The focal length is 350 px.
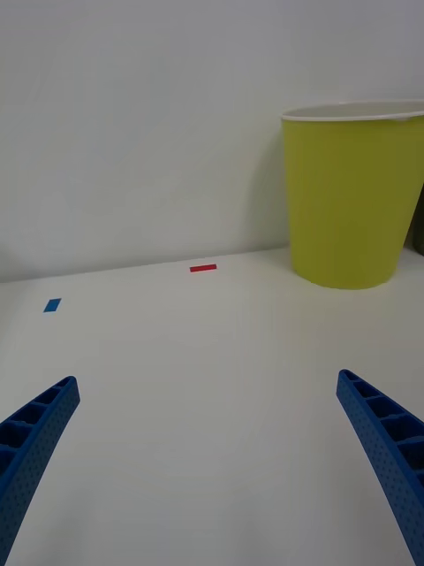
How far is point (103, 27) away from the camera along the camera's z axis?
0.461 metres

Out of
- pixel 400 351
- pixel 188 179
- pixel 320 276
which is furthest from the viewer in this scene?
pixel 188 179

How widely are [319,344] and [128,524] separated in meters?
0.262

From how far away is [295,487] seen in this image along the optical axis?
0.858 ft

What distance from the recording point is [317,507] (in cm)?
24.8

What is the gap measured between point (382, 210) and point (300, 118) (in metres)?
0.152

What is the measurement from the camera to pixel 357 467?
0.269m

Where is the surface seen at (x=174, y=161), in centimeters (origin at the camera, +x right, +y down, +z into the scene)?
(-5.8, -19.7, 55.4)

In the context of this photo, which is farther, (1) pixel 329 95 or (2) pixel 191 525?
(1) pixel 329 95

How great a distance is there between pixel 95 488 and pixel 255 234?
470 mm

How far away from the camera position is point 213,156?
1.828ft

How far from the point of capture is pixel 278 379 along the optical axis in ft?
1.177

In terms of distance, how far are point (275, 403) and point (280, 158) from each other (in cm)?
40.2

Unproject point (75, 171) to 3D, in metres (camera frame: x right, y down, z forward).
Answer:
(-0.214, -0.180, 0.546)

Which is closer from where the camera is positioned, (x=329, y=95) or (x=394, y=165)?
(x=394, y=165)

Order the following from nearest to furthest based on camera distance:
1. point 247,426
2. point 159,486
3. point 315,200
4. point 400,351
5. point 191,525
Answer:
1. point 191,525
2. point 159,486
3. point 247,426
4. point 400,351
5. point 315,200

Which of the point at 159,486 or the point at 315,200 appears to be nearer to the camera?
the point at 159,486

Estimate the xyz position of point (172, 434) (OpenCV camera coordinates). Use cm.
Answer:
(-3.4, 13.5, 31.3)

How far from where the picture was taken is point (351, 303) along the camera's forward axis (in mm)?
472

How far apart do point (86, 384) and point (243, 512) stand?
0.695 feet

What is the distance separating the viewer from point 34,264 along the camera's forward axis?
61.4 cm

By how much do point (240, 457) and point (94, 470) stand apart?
12.4cm

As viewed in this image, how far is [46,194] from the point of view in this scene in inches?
21.99
